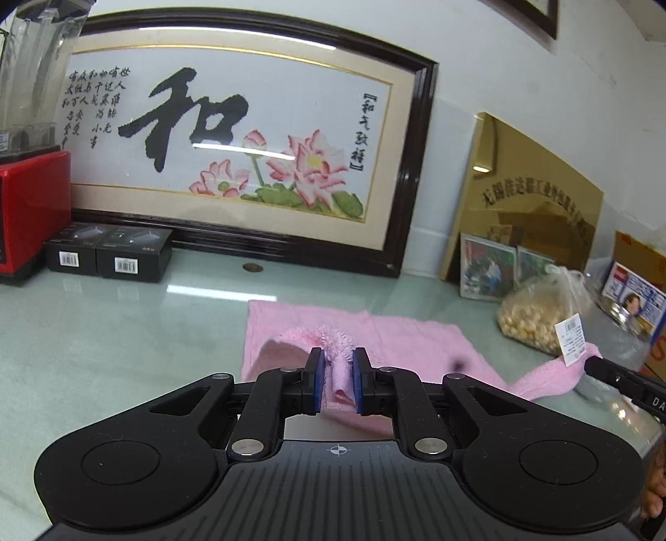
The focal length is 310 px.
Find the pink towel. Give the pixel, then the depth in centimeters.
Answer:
(400,333), 42.7 centimeters

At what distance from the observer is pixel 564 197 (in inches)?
26.81

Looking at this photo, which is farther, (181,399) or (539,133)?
(539,133)

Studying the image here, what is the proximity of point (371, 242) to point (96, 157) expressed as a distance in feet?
1.832

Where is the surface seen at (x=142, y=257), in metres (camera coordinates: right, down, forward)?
(-0.266, -0.033, 0.359)

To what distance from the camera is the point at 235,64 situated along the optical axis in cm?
43.3

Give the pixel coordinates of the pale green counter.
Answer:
(125,325)

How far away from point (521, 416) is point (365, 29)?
66.7 centimetres

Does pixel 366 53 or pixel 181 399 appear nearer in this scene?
pixel 181 399

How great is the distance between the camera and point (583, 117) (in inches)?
24.95

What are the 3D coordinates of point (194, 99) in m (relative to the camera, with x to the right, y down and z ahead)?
(-0.254, -0.320, 0.435)

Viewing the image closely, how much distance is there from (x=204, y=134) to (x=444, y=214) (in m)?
0.524

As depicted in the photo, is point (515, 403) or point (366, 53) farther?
point (366, 53)

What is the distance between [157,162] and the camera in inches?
17.68

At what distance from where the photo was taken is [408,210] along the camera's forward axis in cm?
57.5

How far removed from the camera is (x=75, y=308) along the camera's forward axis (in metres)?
0.278

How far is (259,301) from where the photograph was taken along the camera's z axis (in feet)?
1.363

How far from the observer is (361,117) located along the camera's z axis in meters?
0.515

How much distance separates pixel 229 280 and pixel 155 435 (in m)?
0.413
